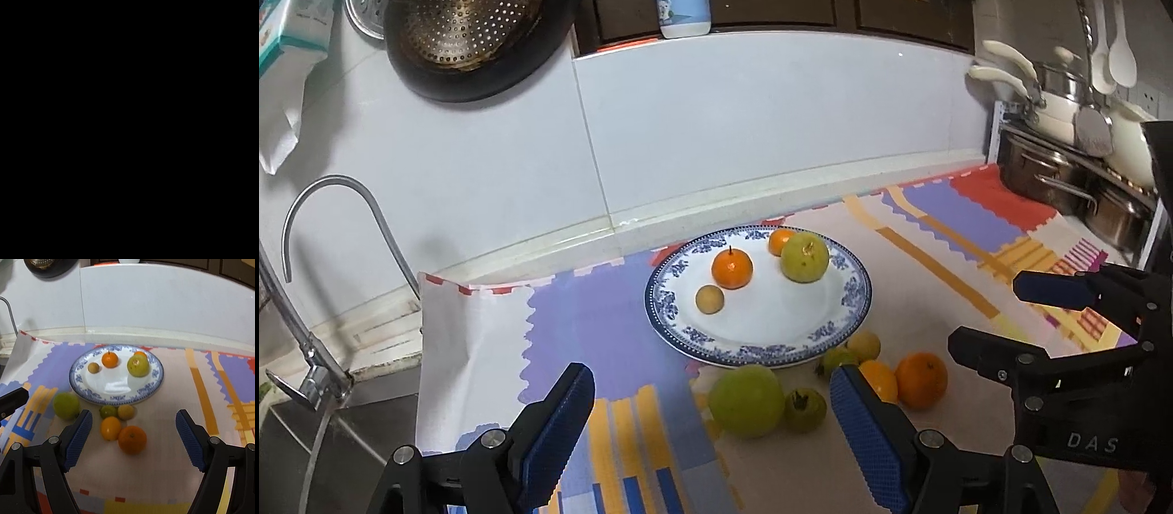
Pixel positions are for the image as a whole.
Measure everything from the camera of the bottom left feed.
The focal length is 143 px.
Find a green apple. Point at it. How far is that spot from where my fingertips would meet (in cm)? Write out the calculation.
Where the fingertips would meet: at (135, 411), depth ≈ 12.9 cm
Green apple: at (138, 366), depth ≈ 29.8 cm
Ahead = object depth - fingertip depth = 29.8 - 12.9 = 16.9 cm
Right of the fingertips ≈ 0.7 cm
Down from the fingertips ≈ -4.9 cm
Total distance = sqrt(ahead^2 + right^2 + down^2) = sqrt(16.9^2 + 0.7^2 + (-4.9)^2) = 17.6 cm
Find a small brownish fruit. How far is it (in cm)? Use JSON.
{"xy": [93, 367], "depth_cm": 32.3}
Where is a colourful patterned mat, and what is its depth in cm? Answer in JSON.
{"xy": [236, 375], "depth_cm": 33.9}
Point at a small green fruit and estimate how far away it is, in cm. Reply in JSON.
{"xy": [108, 411], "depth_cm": 22.7}
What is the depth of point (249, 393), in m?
0.28
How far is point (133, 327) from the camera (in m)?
0.41
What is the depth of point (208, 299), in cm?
32.3
